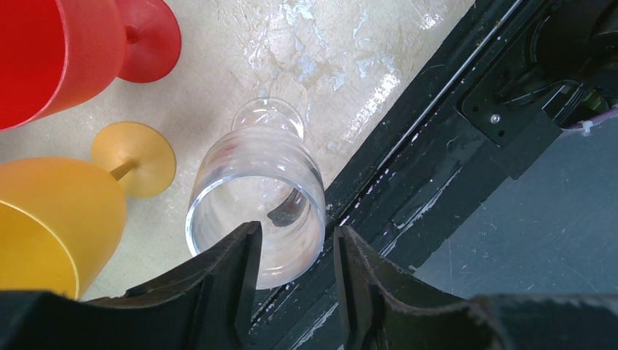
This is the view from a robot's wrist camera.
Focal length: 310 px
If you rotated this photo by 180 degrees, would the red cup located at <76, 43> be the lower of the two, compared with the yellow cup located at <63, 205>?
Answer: Yes.
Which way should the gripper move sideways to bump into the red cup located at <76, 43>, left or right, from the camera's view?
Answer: Left.
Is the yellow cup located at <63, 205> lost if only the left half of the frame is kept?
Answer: No.
